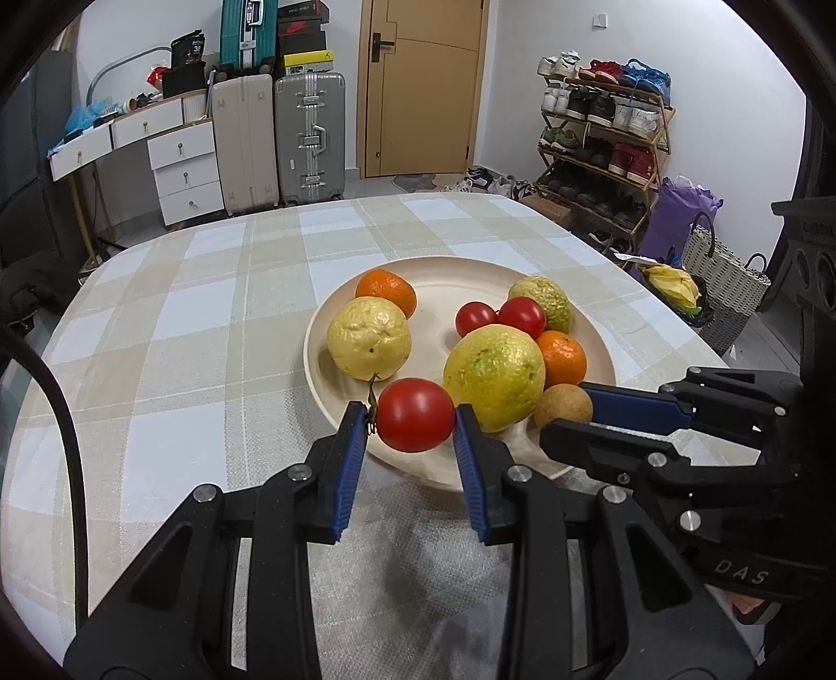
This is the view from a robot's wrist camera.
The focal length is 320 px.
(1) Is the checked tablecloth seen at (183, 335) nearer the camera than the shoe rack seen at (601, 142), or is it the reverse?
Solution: That would be the checked tablecloth.
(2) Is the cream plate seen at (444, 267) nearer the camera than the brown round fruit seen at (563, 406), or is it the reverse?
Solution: That would be the brown round fruit.
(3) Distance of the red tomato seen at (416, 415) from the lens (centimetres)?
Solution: The red tomato seen at (416, 415) sits about 10.6 cm away.
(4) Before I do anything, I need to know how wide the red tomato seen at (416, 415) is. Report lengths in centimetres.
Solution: Looks like 2.8 cm.
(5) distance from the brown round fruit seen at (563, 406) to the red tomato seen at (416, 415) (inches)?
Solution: About 2.4 in, straight-line.
